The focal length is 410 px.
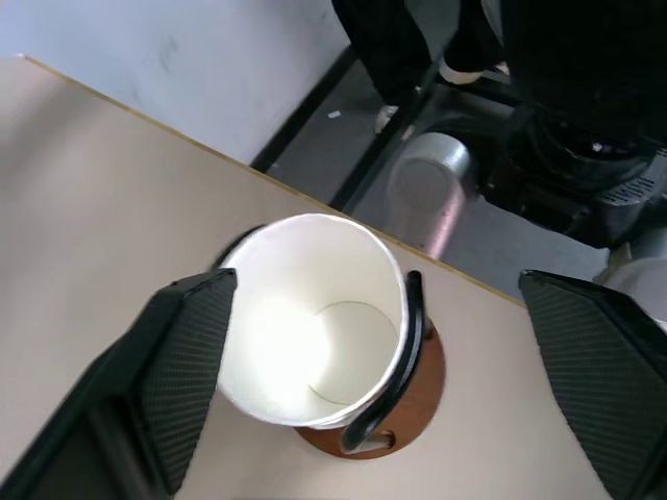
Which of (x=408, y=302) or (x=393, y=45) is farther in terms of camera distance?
(x=393, y=45)

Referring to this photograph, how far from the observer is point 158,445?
0.208ft

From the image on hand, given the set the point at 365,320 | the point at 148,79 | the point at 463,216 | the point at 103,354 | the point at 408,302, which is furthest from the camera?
the point at 148,79

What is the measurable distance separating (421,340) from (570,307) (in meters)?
0.07

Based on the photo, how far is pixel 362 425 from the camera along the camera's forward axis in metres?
0.15

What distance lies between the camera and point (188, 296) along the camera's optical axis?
0.248 ft

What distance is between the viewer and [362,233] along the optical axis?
0.17m

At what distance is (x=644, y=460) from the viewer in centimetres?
6.2

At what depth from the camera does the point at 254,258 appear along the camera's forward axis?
169mm

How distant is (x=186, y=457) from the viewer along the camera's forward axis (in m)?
0.07

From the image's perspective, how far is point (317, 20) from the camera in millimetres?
1030

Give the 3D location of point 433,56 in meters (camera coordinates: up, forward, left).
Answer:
(0.566, 1.187, -0.287)

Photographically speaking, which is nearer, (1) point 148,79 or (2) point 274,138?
(1) point 148,79

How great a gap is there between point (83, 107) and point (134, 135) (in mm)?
82

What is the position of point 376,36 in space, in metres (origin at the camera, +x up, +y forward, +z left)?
(0.485, 0.925, -0.097)

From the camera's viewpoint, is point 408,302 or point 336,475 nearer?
point 408,302

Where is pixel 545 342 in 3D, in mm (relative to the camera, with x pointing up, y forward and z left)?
(-20, 92, -47)

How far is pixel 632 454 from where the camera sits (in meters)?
0.07

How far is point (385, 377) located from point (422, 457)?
0.415 feet

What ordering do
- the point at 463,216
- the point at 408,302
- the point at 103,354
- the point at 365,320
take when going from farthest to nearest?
1. the point at 463,216
2. the point at 365,320
3. the point at 408,302
4. the point at 103,354

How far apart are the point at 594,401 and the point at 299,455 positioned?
0.689 ft
